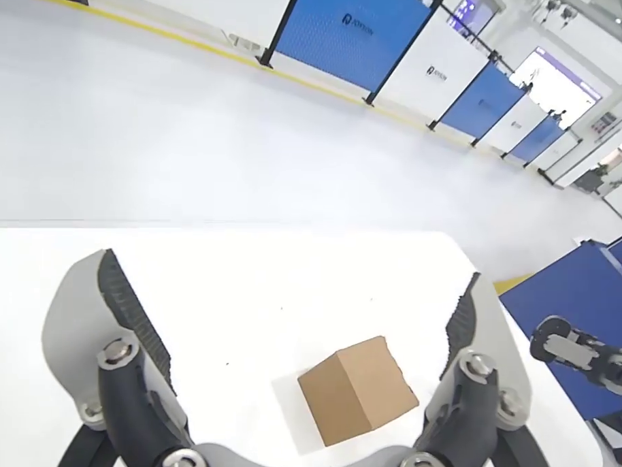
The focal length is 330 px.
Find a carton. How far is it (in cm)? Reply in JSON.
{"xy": [357, 397], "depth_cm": 31.6}
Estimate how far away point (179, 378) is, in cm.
31.9
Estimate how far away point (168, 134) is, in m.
1.632
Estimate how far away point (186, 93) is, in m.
1.920
